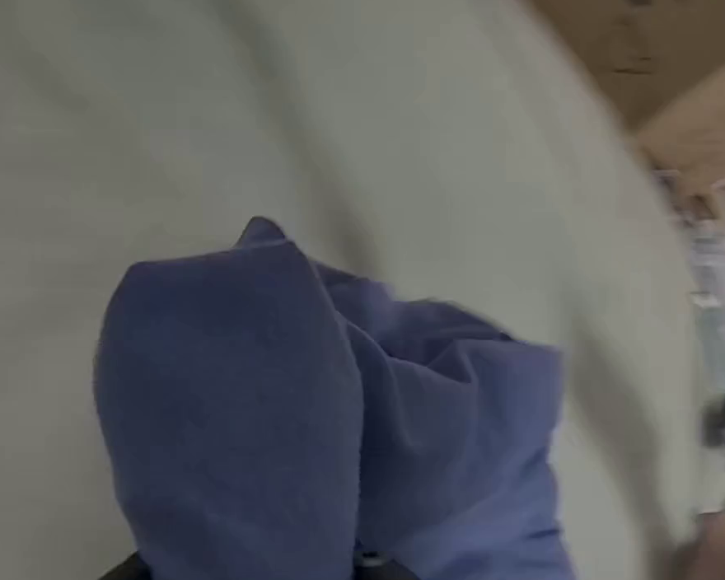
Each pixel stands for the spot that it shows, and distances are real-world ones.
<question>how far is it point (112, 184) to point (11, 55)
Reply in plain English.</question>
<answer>Measured point to point, point (112, 184) and point (11, 55) are 9.8 cm apart.</answer>
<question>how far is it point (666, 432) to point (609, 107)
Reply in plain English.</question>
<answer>Measured point to point, point (666, 432) and point (609, 107) are 66.2 cm apart.</answer>
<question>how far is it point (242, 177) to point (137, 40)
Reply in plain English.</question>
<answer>Measured point to point, point (242, 177) and point (137, 40) are 10.5 cm apart.</answer>
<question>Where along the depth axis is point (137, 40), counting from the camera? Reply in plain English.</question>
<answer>The depth of point (137, 40) is 21.3 cm.</answer>
